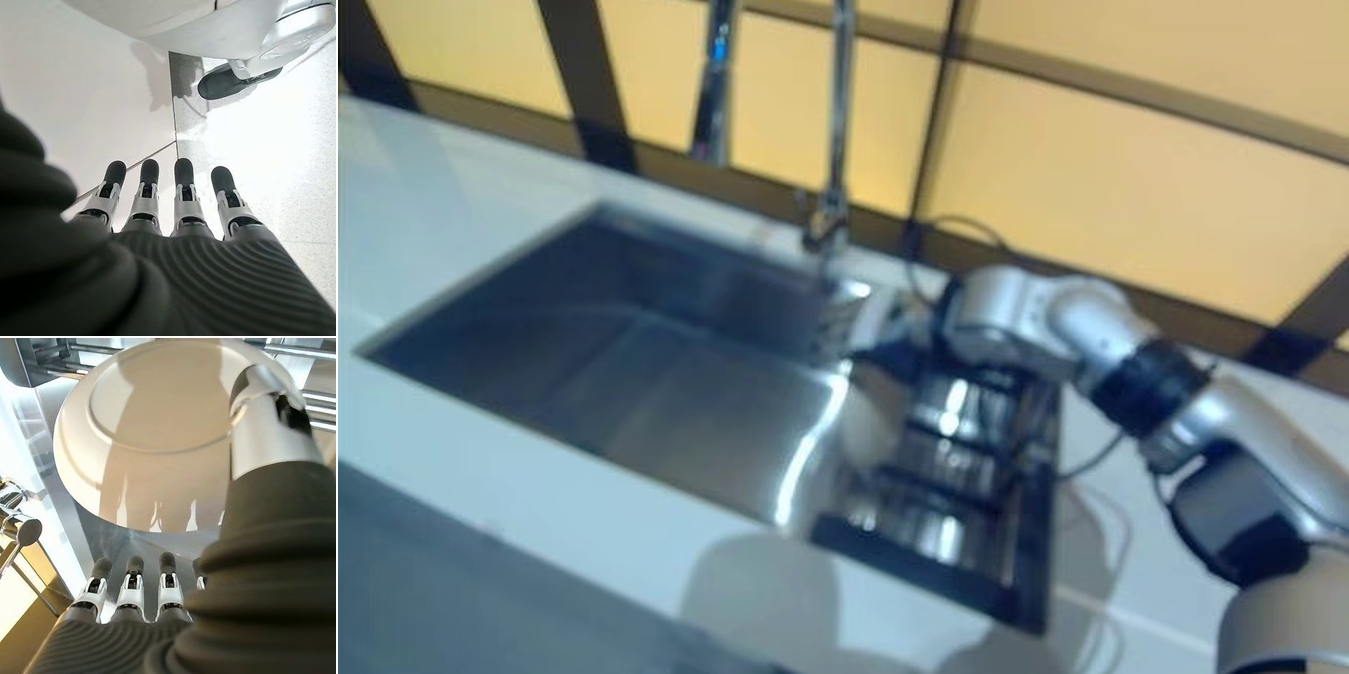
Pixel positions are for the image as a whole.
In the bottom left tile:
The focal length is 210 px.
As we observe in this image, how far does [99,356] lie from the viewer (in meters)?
0.23

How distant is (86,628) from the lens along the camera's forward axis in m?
0.07

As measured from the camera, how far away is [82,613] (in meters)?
0.08

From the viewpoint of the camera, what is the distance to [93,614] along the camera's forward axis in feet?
0.26

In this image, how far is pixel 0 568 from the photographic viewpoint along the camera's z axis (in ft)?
0.79

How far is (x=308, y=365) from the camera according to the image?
0.20 meters

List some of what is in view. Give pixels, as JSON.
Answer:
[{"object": "white plate", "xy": [146, 430]}]

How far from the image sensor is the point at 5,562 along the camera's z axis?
239mm
